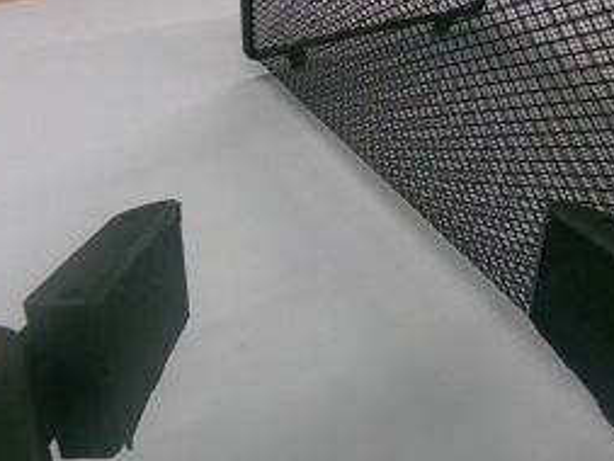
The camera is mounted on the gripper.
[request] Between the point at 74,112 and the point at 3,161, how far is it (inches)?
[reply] The distance is about 1.8 in.
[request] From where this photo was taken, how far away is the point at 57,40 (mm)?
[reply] The depth is 326 mm.
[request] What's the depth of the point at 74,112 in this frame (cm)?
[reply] That's 26.4 cm.
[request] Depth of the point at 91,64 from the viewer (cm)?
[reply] That's 30.4 cm.
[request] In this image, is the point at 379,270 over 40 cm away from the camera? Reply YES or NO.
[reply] NO
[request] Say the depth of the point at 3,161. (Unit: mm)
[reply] Looks like 233 mm.
